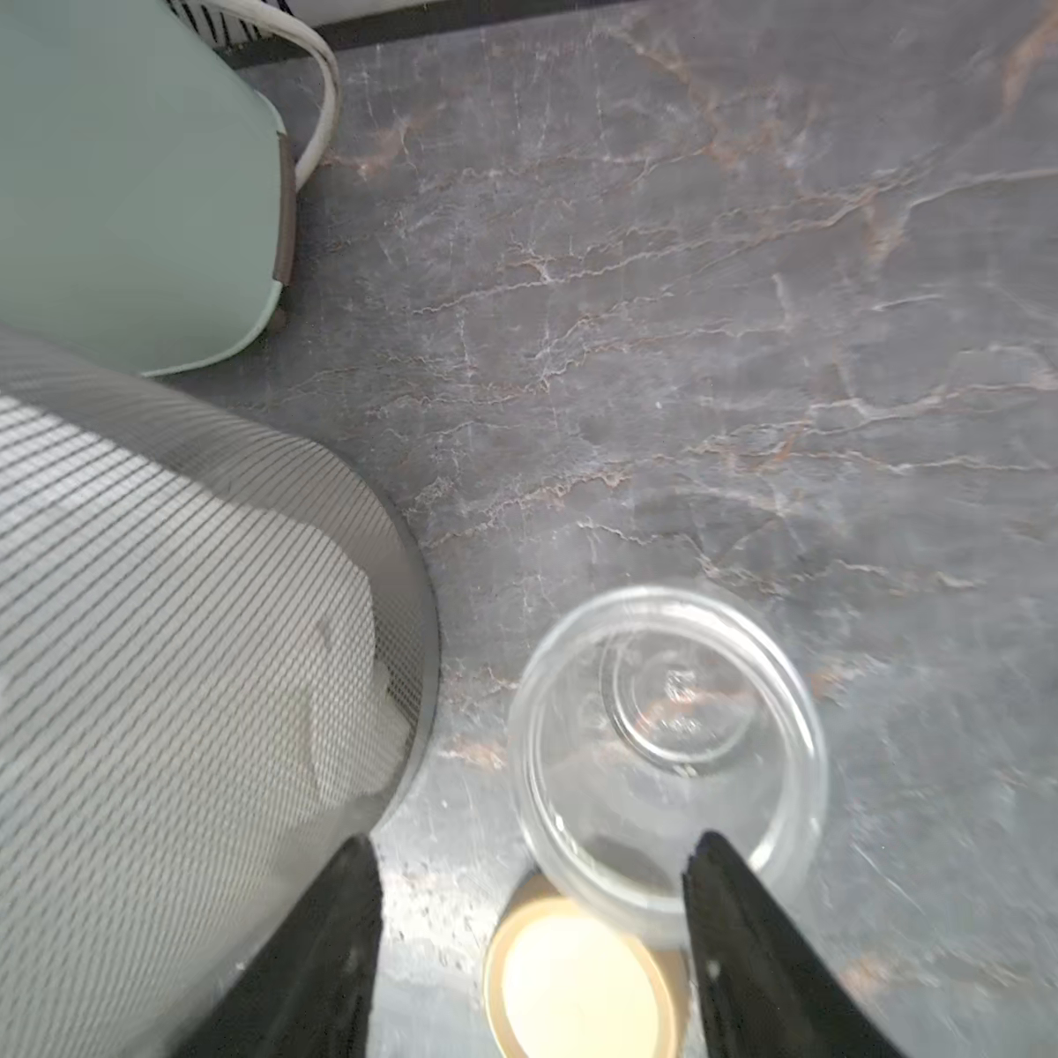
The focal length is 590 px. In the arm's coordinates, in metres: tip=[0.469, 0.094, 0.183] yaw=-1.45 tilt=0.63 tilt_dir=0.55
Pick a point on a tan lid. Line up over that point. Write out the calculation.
Tan lid: pixel (582, 994)
Spot straight below the gripper: (649, 698)
Offset right in the image ≈ -0.026 m
Offset up in the image ≈ -0.108 m
Image right, in the arm's axes = (cos(yaw), sin(yaw)) = (cos(-1.45), sin(-1.45)) = (0.121, -0.993)
Image up, in the arm's axes = (-sin(yaw), cos(yaw)) = (0.993, 0.121)
Move = offset right × image right + offset up × image up = -0.026 × (0.121, -0.993) + (-0.108) × (0.993, 0.121) = (-0.110, 0.013) m
Goal = tip + move = (0.469, 0.094) + (-0.110, 0.013) = (0.359, 0.107) m
Distance to move = √((-0.110)² + 0.013²) = 0.111 m
Lined up before moving (within 0.02 m)? 0.111 ≥ 0.02, so no
